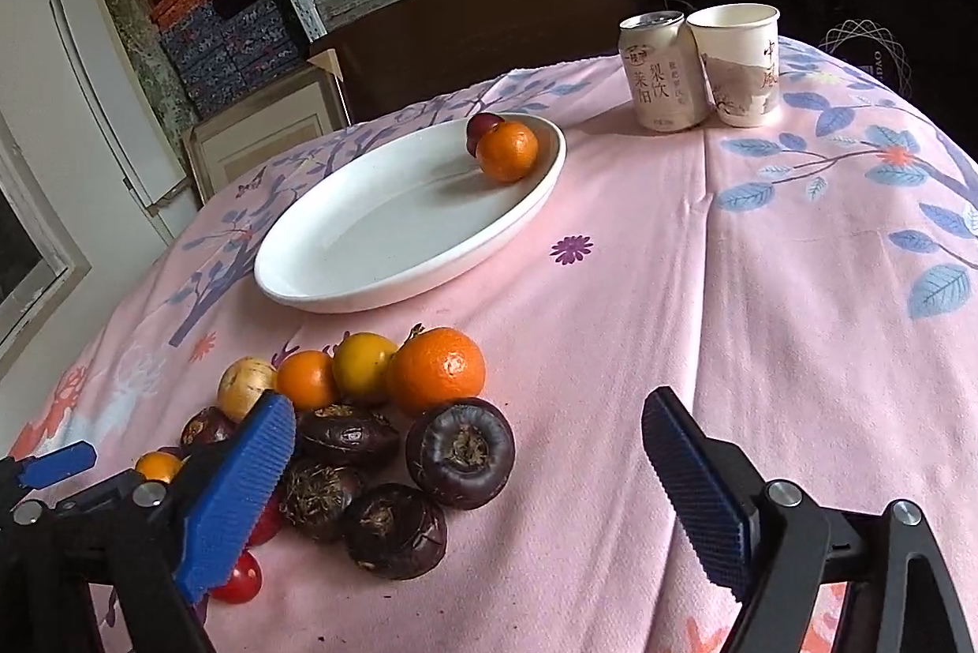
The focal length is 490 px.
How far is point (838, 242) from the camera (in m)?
0.195
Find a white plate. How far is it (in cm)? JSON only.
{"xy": [412, 214], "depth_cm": 39.3}
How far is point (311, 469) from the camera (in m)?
0.192
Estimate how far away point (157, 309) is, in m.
0.452
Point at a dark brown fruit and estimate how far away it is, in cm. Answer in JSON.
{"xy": [394, 527], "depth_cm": 15.9}
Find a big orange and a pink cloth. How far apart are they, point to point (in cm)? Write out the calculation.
Big orange: pixel (438, 367), depth ≈ 20.0 cm
Pink cloth: pixel (832, 285), depth ≈ 18.0 cm
Gap in the image plane ≈ 18.5 cm
Depth gap = 20.0 − 18.0 = 2.0 cm
Total distance = √(gap in the image plane² + depth gap²) = √(18.5² + 2.0²) = 18.6 cm
